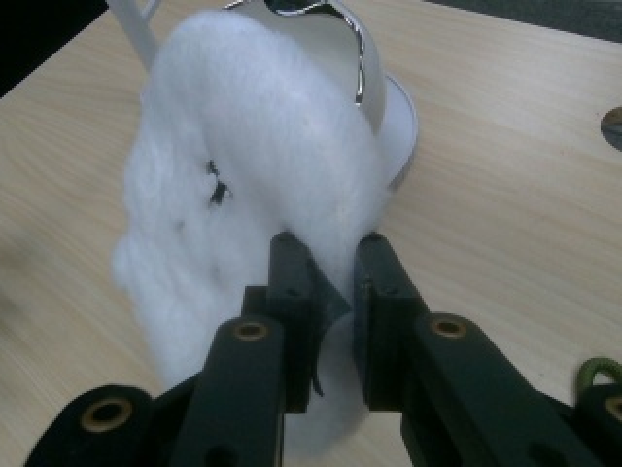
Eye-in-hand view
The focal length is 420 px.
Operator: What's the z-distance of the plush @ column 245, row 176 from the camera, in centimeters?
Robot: 10.7cm
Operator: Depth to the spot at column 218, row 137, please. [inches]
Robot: 4.4in
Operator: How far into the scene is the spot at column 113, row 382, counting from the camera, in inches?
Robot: 10.5in
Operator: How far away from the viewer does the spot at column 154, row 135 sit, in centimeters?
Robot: 15.3cm
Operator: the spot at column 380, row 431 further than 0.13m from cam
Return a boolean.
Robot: true
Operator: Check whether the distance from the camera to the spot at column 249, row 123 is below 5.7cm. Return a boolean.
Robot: false
